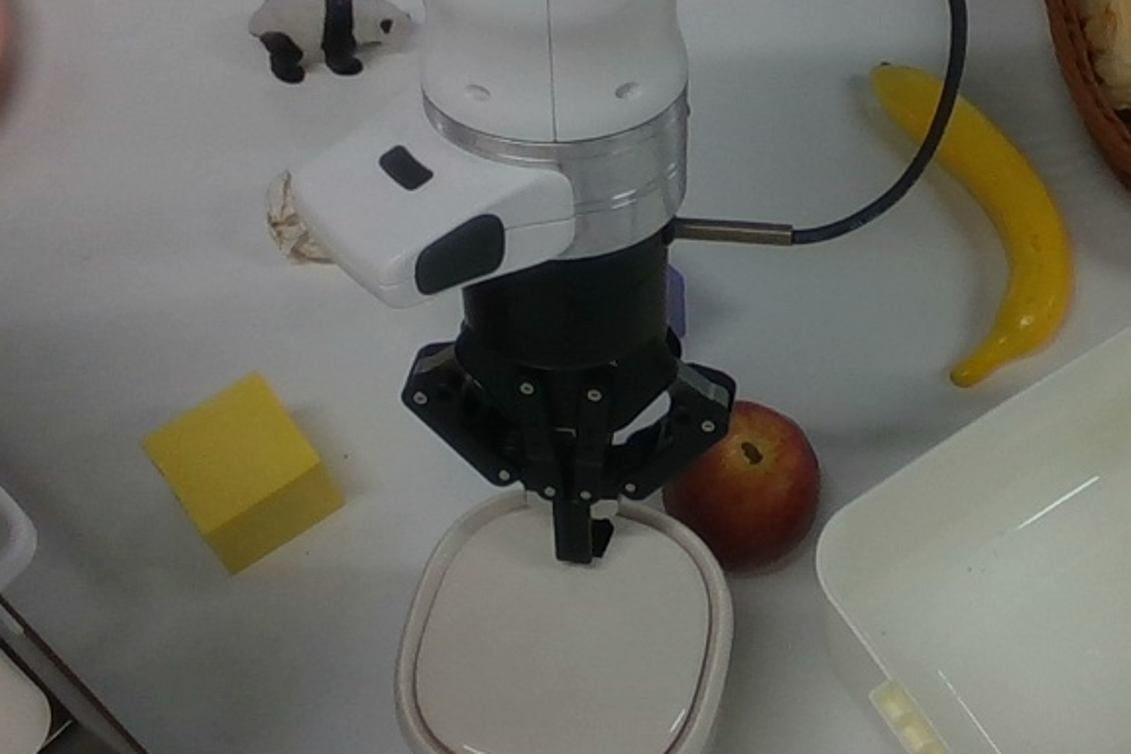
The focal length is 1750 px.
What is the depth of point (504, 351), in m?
0.615
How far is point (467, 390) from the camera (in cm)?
67.0
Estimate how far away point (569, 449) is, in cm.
70.2
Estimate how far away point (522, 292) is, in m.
0.593
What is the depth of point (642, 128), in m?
0.552
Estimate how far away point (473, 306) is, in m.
0.614
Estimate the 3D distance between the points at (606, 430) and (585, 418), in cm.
1.1
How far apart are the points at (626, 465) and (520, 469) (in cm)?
4.2
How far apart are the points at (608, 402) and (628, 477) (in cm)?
4.8
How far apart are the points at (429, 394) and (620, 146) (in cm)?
16.0
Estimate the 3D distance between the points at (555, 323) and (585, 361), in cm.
2.0
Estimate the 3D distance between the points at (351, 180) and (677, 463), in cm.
17.9
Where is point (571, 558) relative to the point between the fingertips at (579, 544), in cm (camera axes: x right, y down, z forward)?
-0.2, 0.5, -1.0
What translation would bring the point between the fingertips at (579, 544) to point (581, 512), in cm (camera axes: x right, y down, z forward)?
0.4, -1.5, -3.0
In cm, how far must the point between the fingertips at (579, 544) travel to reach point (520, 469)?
5.4
